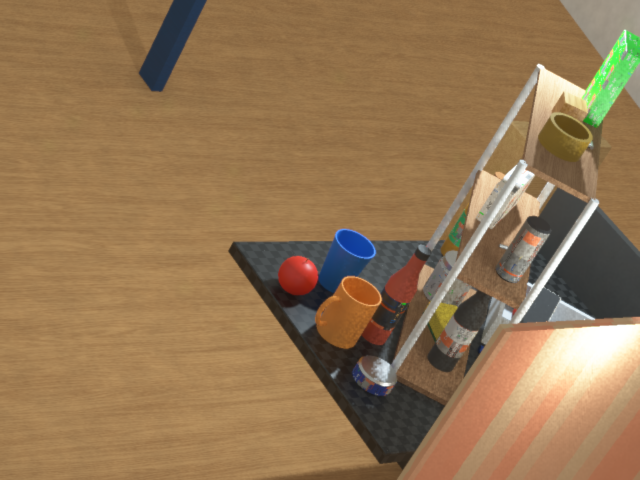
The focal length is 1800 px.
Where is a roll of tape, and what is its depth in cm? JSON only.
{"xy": [565, 137], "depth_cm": 335.5}
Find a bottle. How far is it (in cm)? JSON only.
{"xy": [396, 298], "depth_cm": 357.0}
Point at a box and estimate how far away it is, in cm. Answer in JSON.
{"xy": [611, 78], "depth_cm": 350.9}
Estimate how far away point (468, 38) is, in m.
7.047
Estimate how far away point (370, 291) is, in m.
3.581
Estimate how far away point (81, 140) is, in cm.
517.1
